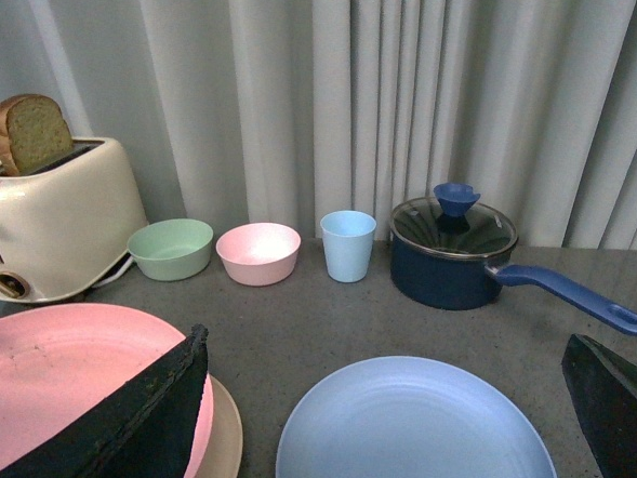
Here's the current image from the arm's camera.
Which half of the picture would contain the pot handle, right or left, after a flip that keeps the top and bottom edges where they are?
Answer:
left
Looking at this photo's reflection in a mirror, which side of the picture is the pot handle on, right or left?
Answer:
left
